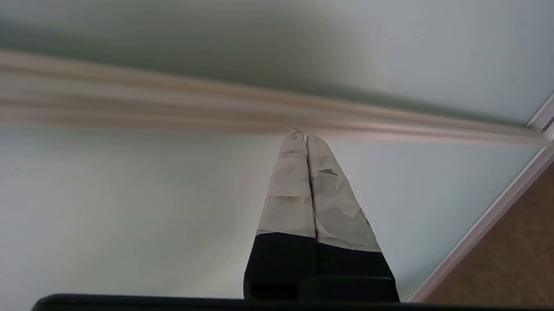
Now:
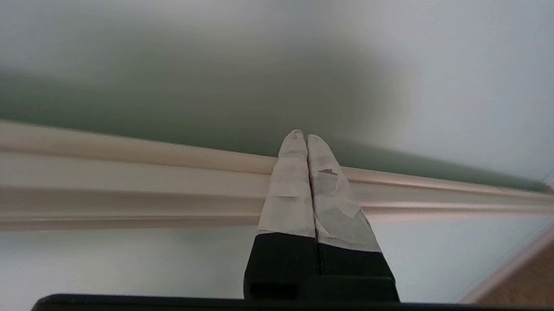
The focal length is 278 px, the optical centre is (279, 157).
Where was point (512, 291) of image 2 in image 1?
[512, 225]
